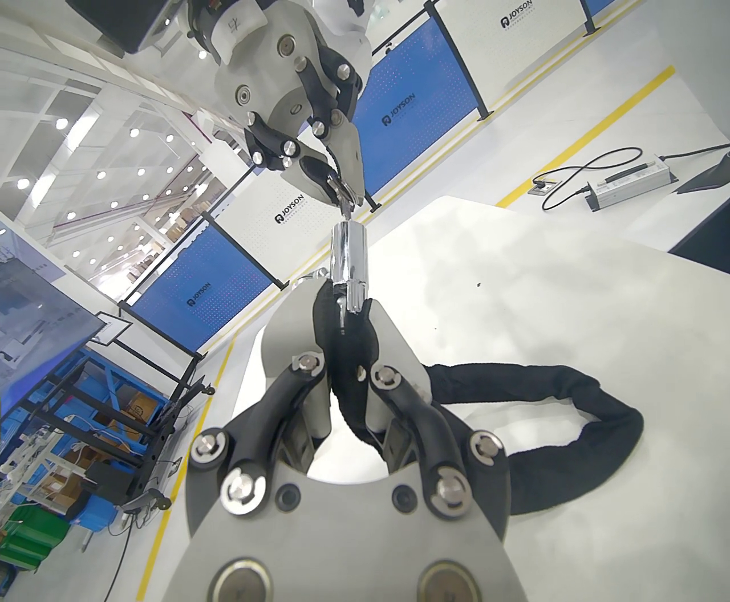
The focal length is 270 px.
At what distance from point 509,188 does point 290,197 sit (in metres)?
2.126

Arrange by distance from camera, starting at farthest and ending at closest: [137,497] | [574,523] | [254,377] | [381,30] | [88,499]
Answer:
[381,30], [88,499], [137,497], [254,377], [574,523]

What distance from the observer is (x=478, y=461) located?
68 mm

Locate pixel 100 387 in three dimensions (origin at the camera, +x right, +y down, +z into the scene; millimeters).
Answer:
(-2238, 733, 2330)

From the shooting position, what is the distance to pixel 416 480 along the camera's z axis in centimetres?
6.2

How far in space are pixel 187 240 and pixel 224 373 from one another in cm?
153.4

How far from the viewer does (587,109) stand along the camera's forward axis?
155.0 centimetres

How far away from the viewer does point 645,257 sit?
0.234 meters

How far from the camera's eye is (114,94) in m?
3.300

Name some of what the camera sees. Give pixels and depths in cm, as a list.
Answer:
- power brick (627, 182): 94.3 cm

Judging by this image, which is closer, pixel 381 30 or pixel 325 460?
pixel 325 460

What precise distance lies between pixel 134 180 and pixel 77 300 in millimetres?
2896

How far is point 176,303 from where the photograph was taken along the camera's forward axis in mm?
3272

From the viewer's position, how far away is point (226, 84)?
166mm

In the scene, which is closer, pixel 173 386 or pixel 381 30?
pixel 381 30

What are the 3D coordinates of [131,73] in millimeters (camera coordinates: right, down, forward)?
(-3019, -3226, 3444)

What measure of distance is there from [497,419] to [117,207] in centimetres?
620.9

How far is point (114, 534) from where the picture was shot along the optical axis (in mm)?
1843
